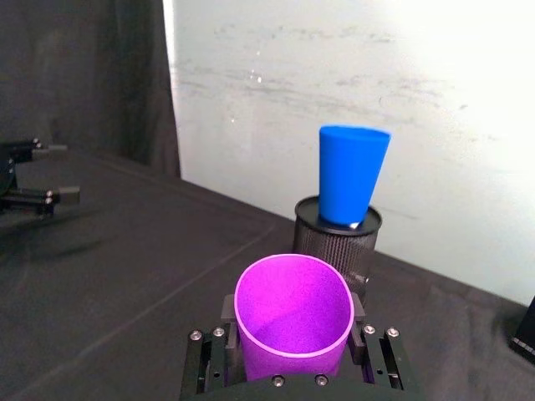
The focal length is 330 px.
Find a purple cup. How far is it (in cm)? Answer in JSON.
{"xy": [294, 309], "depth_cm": 17.2}
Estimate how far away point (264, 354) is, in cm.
12.6
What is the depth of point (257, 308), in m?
0.168
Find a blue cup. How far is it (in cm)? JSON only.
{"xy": [352, 150], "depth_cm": 27.1}
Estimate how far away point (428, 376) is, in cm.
27.1
